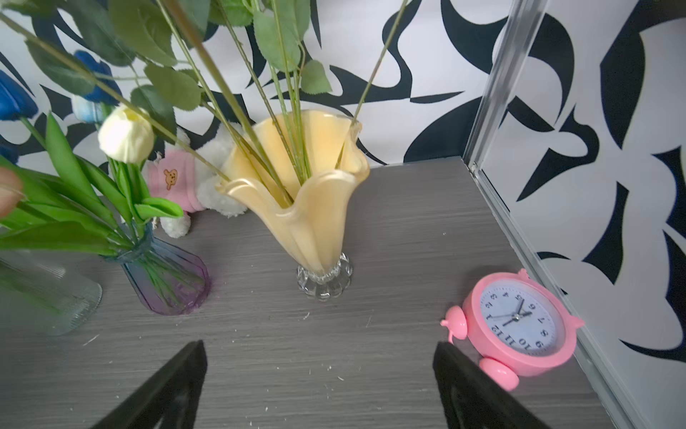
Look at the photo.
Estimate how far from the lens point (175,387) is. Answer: 7.5 centimeters
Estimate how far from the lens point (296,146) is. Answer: 26.6 centimeters
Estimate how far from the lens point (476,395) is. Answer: 6.7 centimeters
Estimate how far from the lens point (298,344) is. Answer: 33.4 centimeters
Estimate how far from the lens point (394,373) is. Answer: 29.5 centimeters
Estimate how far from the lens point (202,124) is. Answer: 50.6 centimeters
